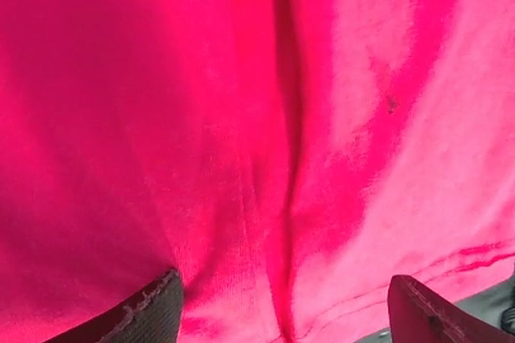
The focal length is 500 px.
What's the forward offset of the red cloth at pixel (287, 107) from the fingertips along the tool axis? [centimeters]
2.4
Are the gripper and the red cloth at pixel (287, 107) aligned to within 1.9cm? True or false?
False.
